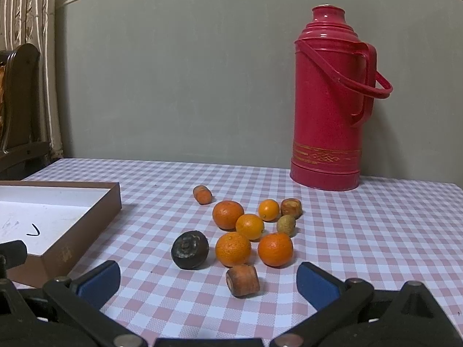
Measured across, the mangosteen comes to 4.3 cm.
